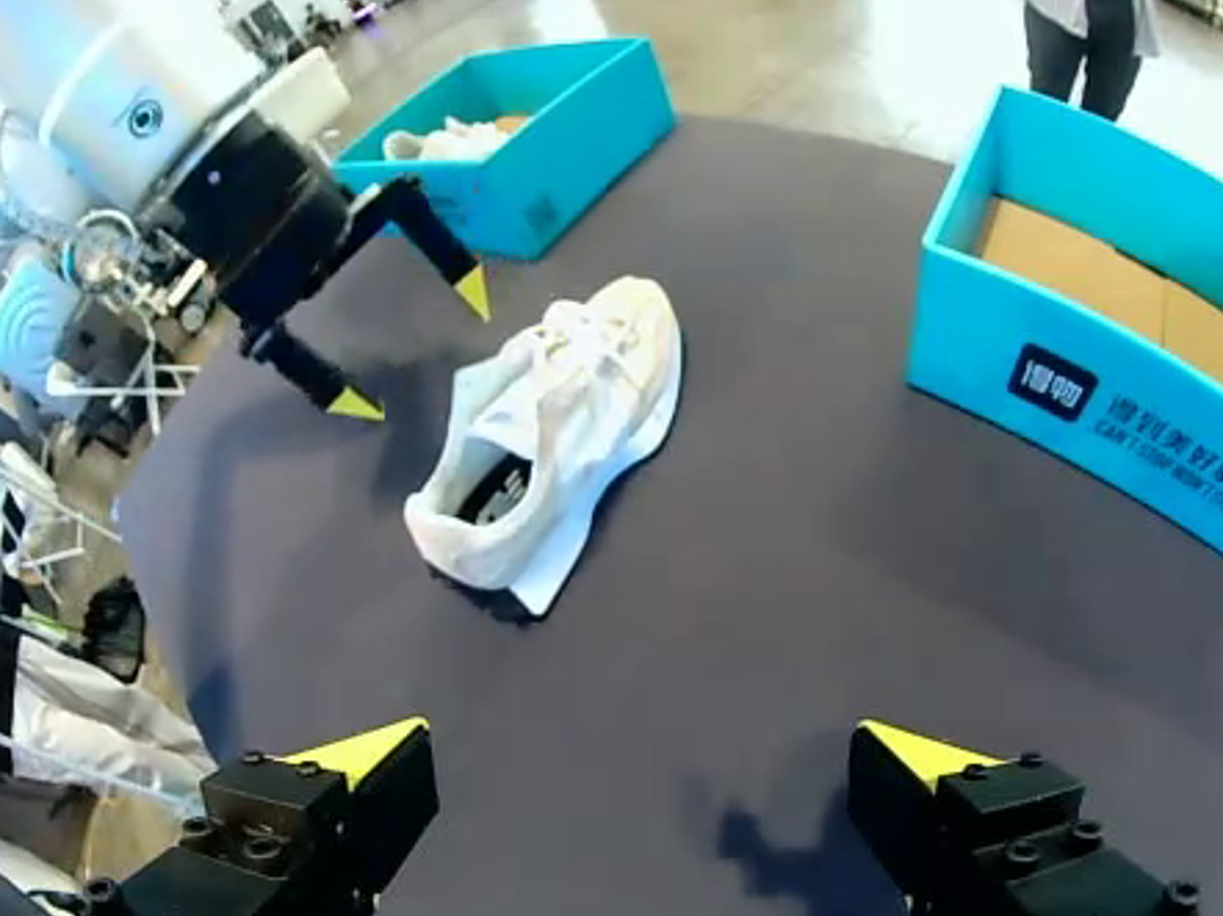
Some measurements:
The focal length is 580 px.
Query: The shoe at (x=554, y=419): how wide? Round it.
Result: Approx. 6 inches.
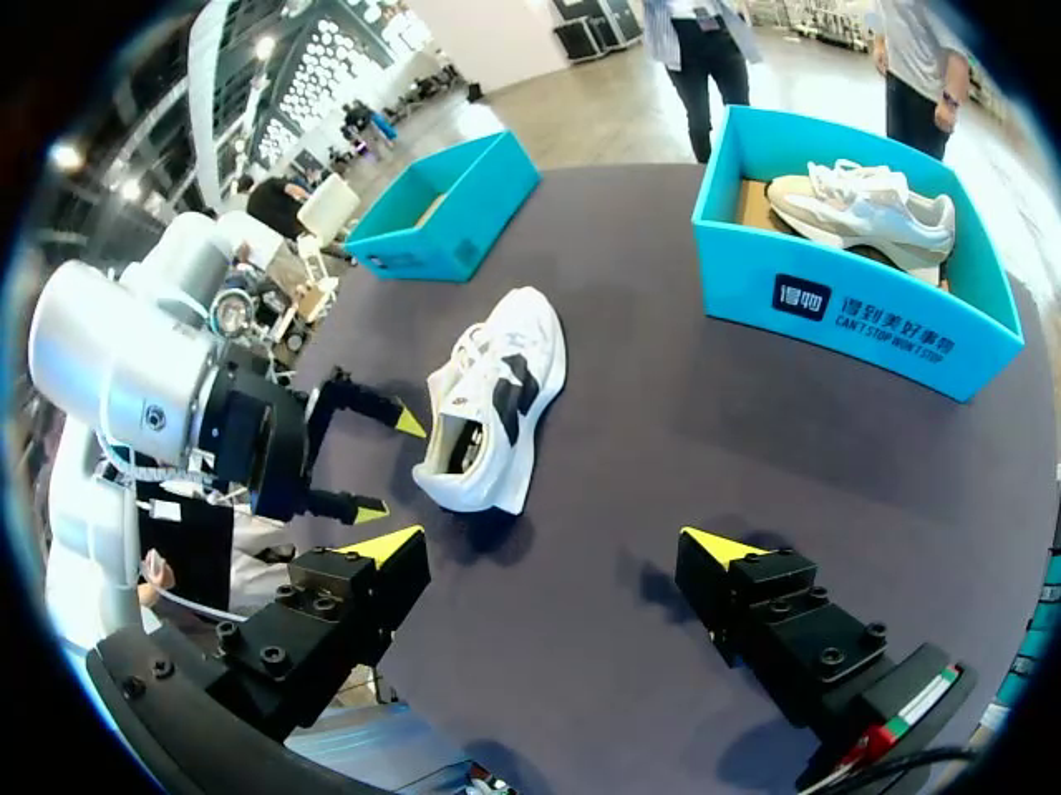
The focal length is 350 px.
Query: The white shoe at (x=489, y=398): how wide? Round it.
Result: Approx. 5 inches.
